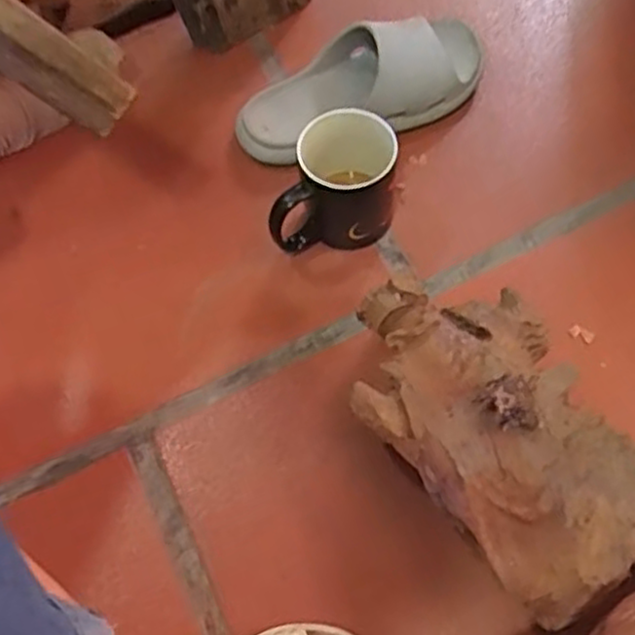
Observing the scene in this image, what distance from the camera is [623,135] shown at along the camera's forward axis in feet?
2.458

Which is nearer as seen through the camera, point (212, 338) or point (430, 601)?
point (430, 601)

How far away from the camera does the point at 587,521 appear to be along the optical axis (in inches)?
18.30

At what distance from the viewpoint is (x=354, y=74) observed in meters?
0.701

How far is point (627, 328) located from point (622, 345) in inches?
0.62

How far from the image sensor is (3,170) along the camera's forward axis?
0.712m

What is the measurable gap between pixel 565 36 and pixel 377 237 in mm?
311

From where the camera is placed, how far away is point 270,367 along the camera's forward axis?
62.5 centimetres

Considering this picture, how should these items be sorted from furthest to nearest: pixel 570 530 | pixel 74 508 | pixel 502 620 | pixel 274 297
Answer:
1. pixel 274 297
2. pixel 74 508
3. pixel 502 620
4. pixel 570 530

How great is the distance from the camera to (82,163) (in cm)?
72.6

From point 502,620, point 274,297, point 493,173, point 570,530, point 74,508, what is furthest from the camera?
point 493,173

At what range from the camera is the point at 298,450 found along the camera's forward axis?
23.05 inches

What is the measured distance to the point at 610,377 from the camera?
59.6 cm

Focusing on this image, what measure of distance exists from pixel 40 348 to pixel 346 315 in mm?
260

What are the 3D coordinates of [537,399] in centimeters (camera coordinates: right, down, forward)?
(14.8, 5.6, 49.8)

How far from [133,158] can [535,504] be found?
0.485 m

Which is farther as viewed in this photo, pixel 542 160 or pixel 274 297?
pixel 542 160

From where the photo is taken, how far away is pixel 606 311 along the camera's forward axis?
0.618 m

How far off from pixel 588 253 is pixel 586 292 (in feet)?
0.127

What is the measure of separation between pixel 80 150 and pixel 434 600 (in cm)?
51.7

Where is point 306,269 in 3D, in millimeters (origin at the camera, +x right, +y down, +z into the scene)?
(-10, -43, 656)

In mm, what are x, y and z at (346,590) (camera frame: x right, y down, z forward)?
(21, 196, 542)
